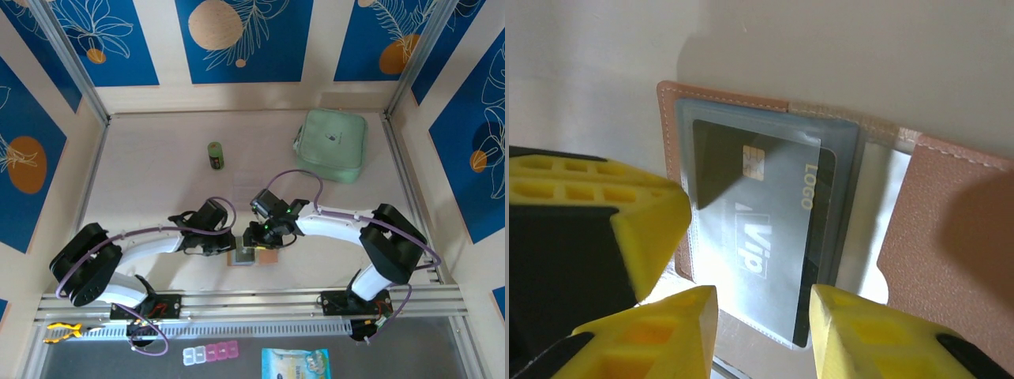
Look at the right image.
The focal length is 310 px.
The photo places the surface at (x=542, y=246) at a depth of 82 mm.
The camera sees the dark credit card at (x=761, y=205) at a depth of 107 mm.
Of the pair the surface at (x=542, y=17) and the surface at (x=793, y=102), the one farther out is the surface at (x=542, y=17).
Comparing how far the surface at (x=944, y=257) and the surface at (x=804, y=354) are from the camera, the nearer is the surface at (x=944, y=257).
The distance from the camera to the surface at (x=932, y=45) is 76 mm.
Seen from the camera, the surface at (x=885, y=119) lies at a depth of 88 mm.
